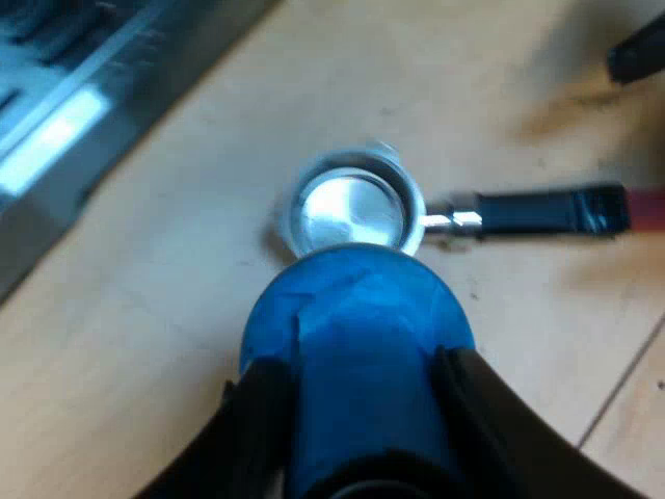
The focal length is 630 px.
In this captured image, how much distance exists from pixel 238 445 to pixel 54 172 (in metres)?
0.201

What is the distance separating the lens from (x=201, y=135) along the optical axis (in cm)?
31.4

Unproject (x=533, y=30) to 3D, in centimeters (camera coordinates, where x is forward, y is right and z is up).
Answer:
(35.1, 10.6, 13.0)

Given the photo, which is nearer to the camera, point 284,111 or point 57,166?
point 57,166

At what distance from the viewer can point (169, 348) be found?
0.941 ft

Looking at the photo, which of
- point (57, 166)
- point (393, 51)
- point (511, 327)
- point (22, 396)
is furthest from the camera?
point (393, 51)

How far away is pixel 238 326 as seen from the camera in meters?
0.293

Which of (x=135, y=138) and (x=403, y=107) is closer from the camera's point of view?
(x=135, y=138)

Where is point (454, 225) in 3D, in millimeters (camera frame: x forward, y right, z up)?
(293, 53, 19)

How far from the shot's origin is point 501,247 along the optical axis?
1.040ft

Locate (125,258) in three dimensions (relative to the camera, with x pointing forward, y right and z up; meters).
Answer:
(0.294, -0.100, 0.003)

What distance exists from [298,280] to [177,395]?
17.5cm

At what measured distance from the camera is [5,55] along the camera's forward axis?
9.99 inches

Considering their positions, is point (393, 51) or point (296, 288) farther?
point (393, 51)

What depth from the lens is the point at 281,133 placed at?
319mm

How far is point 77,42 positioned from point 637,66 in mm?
246

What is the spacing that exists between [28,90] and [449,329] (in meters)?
0.208

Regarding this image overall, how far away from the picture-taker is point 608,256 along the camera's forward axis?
323 millimetres

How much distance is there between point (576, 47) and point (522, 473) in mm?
329

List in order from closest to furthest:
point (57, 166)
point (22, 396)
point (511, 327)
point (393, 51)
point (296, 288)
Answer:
1. point (296, 288)
2. point (57, 166)
3. point (22, 396)
4. point (511, 327)
5. point (393, 51)

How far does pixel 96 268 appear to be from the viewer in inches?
11.49

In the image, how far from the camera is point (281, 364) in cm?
11.5

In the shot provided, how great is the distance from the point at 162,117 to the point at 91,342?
10.6cm
